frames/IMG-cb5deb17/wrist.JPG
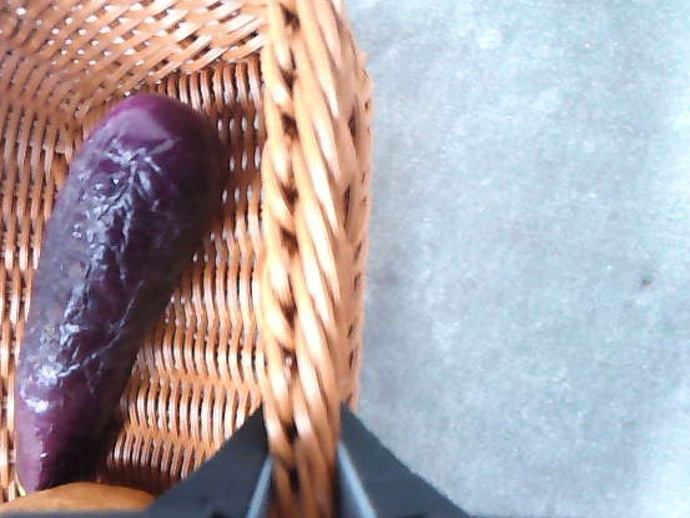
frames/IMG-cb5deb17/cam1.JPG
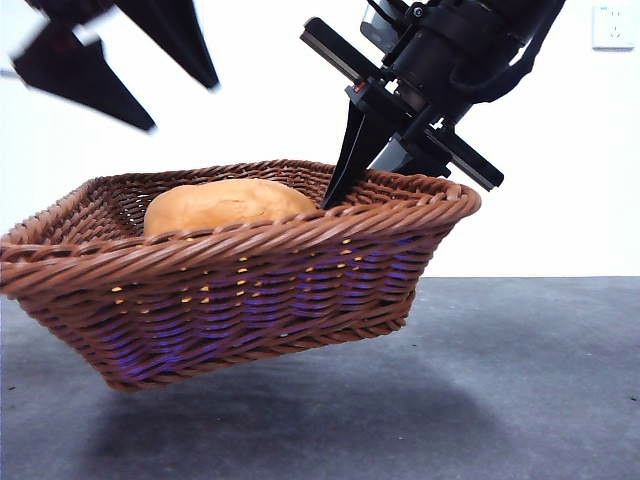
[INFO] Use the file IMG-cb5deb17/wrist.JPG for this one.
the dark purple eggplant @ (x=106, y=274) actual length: 148 mm
